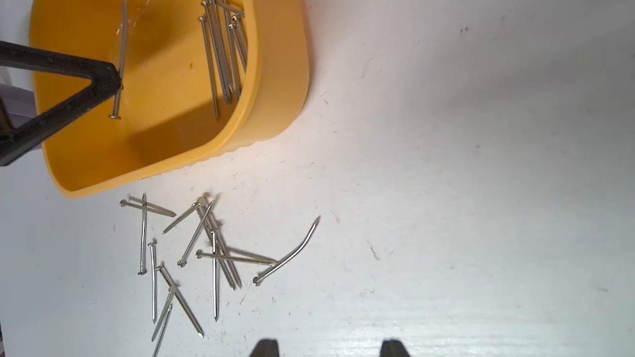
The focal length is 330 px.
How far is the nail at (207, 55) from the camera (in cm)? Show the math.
Actual size ≈ 7.6 cm
Opposite edges: (202, 16), (216, 120)
Size in pixels = sqrt((216 - 202)^2 + (120 - 16)^2) = 105 px
Distance = focal length * actual size / size in pixels = 330 * 7.6 / 105 = 23.9 cm
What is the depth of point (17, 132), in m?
0.170
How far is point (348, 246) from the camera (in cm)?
20.4
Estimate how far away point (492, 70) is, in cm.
15.9
